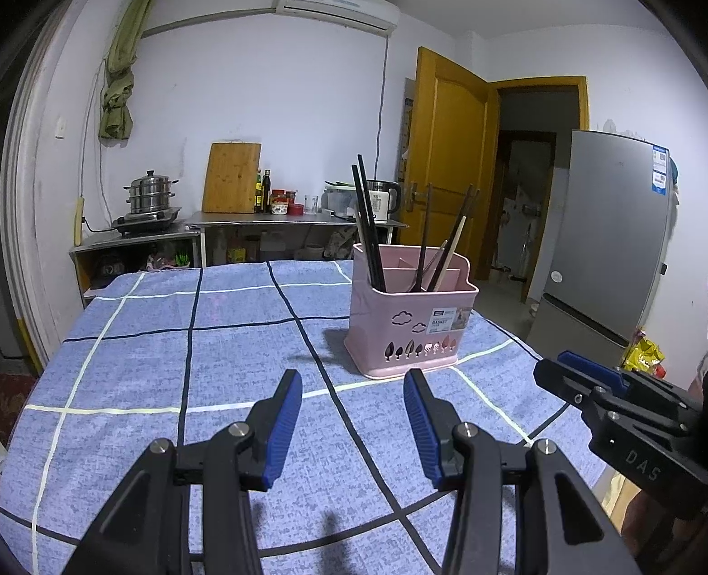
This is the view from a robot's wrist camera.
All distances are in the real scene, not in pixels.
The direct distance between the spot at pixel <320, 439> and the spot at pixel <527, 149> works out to 148.6 inches.
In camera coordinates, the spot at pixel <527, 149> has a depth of 104.8 inches.
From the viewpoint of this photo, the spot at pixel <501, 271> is 133.8 inches away.
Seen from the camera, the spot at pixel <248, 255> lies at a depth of 61.7 inches.
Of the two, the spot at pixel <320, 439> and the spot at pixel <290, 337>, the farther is the spot at pixel <290, 337>.
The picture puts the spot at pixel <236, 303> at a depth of 17.8 inches.
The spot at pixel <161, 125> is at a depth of 45.3 inches.
